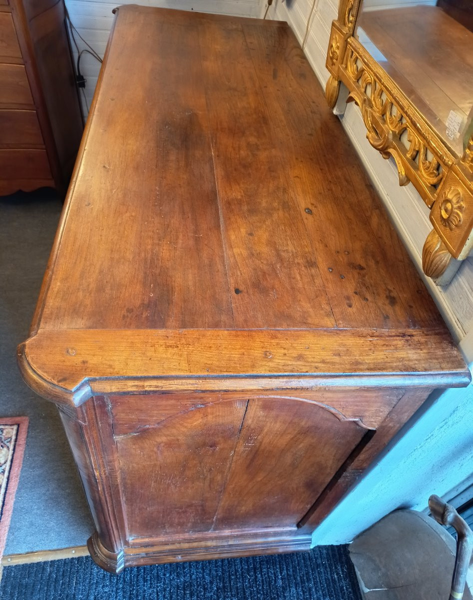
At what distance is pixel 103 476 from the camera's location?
2.42ft

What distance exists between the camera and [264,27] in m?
1.42

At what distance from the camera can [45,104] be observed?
166cm

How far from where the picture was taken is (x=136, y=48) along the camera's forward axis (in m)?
1.18

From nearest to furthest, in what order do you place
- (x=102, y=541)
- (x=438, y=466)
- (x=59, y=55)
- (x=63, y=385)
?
(x=63, y=385) < (x=438, y=466) < (x=102, y=541) < (x=59, y=55)

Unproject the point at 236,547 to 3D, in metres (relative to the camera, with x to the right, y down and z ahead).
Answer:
(0.00, 0.62, 1.08)

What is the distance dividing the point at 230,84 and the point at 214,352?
82 cm

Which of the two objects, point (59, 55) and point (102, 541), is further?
point (59, 55)

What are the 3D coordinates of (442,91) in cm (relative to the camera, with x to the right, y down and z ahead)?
(29, -29, 61)

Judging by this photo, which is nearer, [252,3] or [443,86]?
[443,86]

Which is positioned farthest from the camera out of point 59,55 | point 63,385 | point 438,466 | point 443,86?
point 59,55

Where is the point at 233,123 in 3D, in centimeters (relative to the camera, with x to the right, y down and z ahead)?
(-1, -39, 96)

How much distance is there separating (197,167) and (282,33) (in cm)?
86

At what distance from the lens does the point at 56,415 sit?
1.35 m

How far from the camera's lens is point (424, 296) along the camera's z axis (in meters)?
0.65

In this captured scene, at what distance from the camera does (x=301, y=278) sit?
2.13ft

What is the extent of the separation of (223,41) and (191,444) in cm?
117

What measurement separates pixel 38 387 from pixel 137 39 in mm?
1115

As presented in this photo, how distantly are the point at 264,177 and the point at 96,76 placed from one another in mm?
1758

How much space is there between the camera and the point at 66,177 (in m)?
1.97

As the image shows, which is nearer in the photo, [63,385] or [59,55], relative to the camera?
[63,385]

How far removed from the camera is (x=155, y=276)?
2.02 ft

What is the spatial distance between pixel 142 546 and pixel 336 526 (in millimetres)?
475
